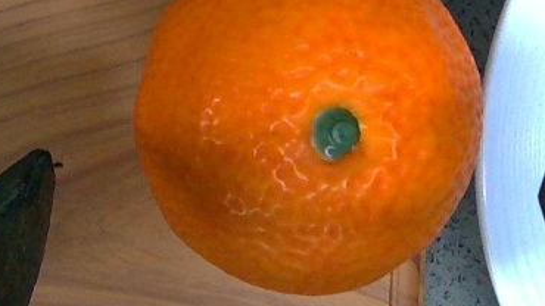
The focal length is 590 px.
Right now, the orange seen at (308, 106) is 0.012 meters from the gripper tips.
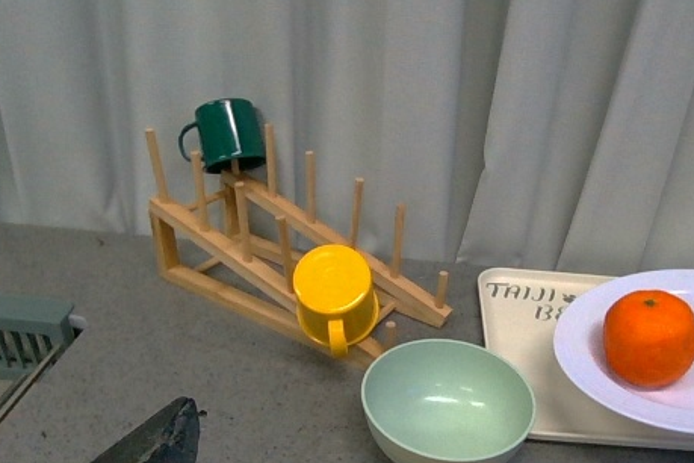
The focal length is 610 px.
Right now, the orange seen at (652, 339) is 0.437 meters from the gripper tips.
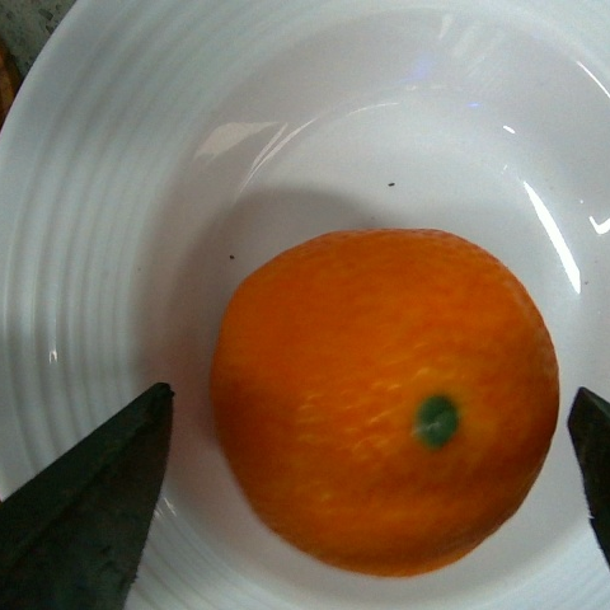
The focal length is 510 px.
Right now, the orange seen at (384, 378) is 0.021 meters from the gripper tips.
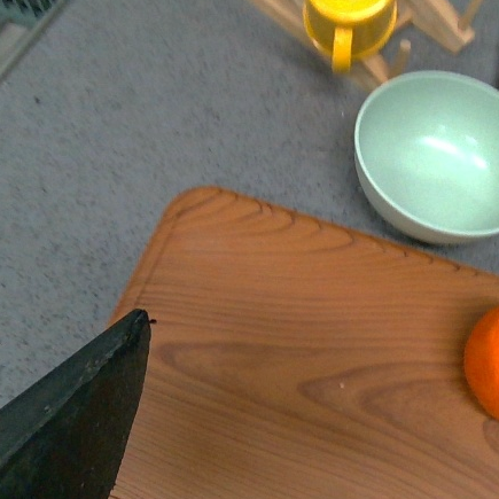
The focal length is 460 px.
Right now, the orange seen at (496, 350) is 0.184 meters from the gripper tips.
